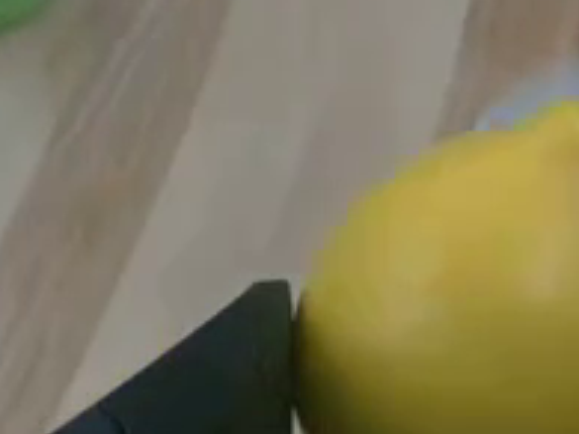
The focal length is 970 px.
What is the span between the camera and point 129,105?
1.192 ft

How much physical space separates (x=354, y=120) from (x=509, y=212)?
25.8 centimetres

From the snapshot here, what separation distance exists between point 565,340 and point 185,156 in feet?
0.878

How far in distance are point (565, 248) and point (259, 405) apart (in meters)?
0.032

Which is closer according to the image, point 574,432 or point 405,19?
point 574,432

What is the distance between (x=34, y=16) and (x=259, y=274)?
15.6 cm

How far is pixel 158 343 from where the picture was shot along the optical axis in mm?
309

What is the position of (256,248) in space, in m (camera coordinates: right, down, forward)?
(-0.010, 0.010, 0.323)

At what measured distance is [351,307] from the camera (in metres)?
0.097

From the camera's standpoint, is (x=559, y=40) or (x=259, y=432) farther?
(x=559, y=40)

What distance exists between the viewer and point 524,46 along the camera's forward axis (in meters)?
0.357

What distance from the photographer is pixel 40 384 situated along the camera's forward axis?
1.005 feet

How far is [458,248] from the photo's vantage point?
9.2cm

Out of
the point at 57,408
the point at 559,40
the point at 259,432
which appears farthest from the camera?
the point at 559,40

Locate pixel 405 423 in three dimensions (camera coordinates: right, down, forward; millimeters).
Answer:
(11, 20, 93)

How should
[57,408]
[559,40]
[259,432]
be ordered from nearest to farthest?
[259,432]
[57,408]
[559,40]

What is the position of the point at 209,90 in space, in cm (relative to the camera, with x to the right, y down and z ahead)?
(-2.9, -4.7, 36.3)

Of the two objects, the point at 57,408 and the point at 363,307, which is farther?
the point at 57,408

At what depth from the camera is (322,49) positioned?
36.8 cm

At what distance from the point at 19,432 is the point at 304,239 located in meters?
0.103

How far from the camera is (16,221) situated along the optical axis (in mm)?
340

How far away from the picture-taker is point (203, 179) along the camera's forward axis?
0.340 meters

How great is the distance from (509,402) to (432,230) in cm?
1.8
